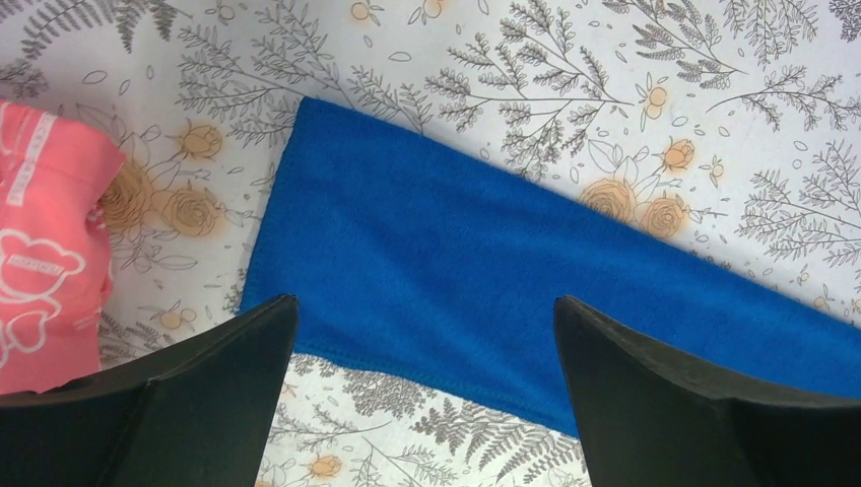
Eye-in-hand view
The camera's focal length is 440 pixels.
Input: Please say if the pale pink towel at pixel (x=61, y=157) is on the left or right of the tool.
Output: For the pale pink towel at pixel (x=61, y=157), it's left.
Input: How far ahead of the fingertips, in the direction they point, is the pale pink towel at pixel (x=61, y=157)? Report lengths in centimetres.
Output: Around 5.9 cm forward.
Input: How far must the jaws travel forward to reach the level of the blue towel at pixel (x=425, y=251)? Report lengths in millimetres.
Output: 83 mm more.
